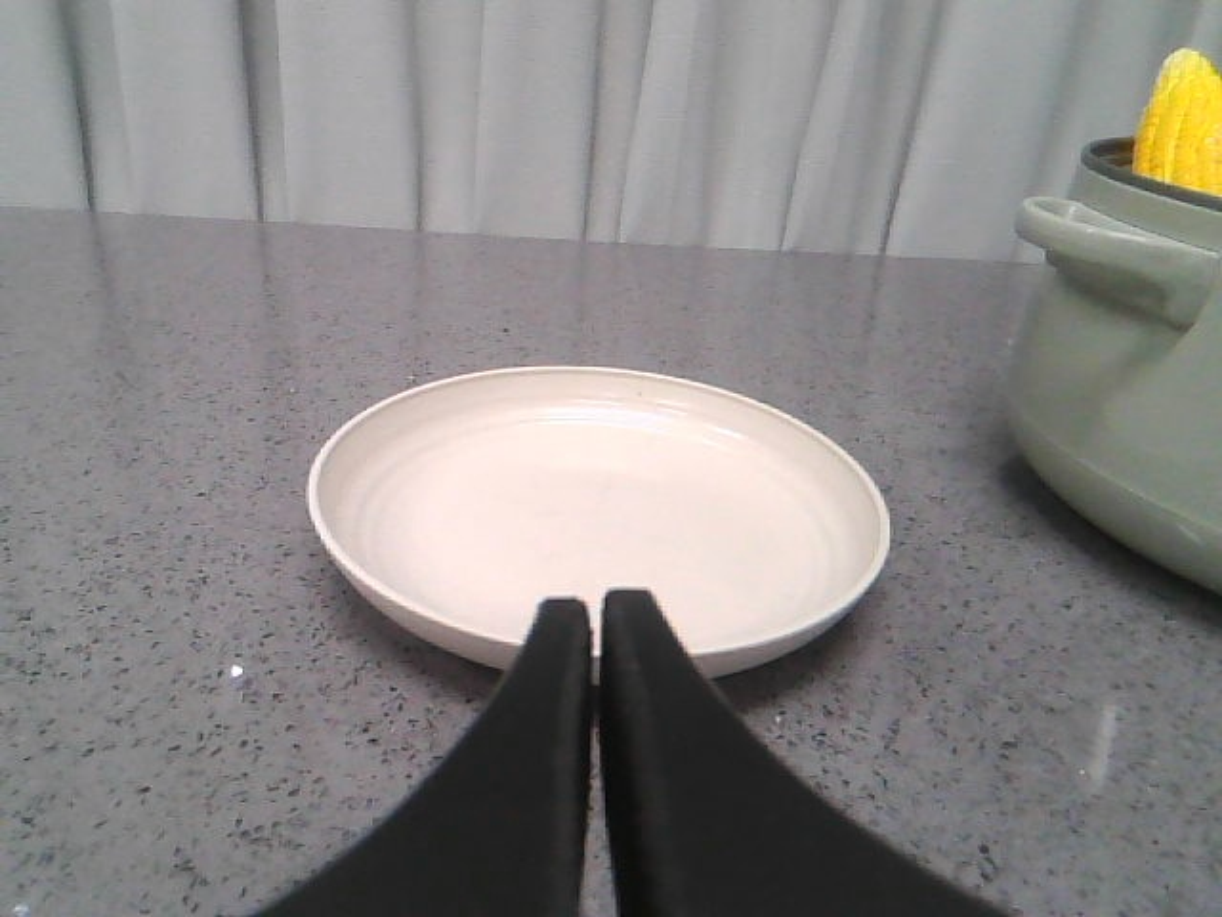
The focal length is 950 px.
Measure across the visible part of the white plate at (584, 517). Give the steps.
Real size: about 18.7 cm
Edges: (307, 508), (889, 529)
Size in the image = sqrt((889 - 307)^2 + (529 - 508)^2) = 582 px
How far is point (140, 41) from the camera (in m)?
0.663
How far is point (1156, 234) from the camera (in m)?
0.313
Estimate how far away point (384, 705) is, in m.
0.262
